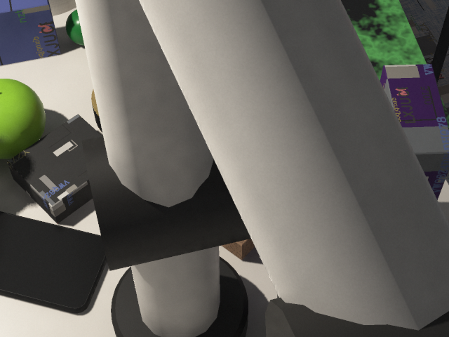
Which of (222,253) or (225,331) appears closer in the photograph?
(225,331)

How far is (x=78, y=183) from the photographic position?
2.381 feet

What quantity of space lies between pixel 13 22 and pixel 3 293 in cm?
28.8

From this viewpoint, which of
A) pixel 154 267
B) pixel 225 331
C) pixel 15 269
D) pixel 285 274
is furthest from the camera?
pixel 15 269

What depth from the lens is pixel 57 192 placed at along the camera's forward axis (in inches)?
28.33

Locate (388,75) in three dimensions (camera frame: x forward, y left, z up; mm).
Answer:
(591, -123, 70)

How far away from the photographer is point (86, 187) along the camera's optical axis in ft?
2.404

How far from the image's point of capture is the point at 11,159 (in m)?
0.743

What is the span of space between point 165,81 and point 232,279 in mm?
301

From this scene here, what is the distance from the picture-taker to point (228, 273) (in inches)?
26.15

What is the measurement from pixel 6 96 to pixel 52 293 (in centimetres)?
18.9

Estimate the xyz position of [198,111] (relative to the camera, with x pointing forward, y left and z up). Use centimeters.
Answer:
(27.7, 0.9, 2.0)

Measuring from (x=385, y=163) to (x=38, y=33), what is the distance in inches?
25.17

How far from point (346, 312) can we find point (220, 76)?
88 mm

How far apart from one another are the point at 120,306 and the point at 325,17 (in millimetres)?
432

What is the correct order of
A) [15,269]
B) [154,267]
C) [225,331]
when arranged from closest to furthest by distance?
[154,267] → [225,331] → [15,269]

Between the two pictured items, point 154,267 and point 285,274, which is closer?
point 285,274

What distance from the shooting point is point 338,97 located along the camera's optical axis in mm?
259

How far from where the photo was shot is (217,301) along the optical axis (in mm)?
624

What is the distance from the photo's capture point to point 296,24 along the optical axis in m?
0.259

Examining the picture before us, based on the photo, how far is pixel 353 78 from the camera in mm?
264

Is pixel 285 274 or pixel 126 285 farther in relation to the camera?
pixel 126 285

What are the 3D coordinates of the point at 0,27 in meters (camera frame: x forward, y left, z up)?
(0.812, 0.230, 0.145)
